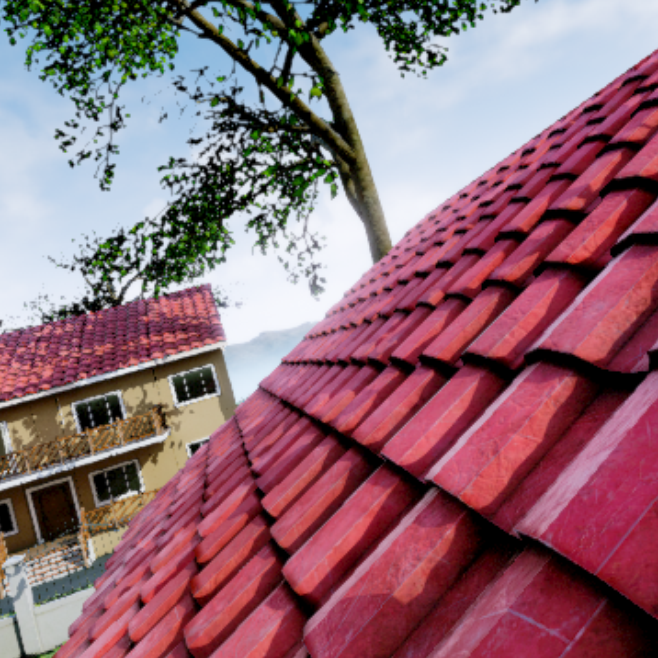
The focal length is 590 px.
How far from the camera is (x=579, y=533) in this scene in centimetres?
101

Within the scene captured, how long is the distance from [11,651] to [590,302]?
18.0m

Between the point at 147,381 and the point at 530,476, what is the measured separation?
2594 cm

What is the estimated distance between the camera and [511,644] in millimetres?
994

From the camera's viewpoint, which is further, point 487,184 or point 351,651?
point 487,184

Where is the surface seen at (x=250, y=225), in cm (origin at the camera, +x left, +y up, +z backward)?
(426, 582, -3232)

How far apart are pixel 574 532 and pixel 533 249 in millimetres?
1885

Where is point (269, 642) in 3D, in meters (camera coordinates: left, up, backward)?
(0.18, -0.95, -1.88)

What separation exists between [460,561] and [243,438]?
13.8 ft

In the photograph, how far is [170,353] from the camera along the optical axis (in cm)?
2550

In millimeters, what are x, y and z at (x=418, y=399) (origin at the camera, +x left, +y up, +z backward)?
(-383, -293, -2512)

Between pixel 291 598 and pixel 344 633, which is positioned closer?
pixel 344 633

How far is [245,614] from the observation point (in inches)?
91.4

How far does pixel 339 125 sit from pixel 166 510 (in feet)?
63.8

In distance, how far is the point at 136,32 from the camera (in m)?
17.4

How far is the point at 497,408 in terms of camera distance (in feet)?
5.42

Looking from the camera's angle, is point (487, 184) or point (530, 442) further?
point (487, 184)

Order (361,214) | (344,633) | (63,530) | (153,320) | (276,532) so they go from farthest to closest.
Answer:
(153,320)
(63,530)
(361,214)
(276,532)
(344,633)

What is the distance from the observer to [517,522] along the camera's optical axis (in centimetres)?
135

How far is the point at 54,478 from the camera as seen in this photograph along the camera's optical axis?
25.1m

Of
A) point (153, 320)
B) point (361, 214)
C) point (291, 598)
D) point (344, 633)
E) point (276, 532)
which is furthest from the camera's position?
point (153, 320)

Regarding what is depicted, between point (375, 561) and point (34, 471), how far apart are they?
24.9 m

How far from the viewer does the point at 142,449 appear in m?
25.8
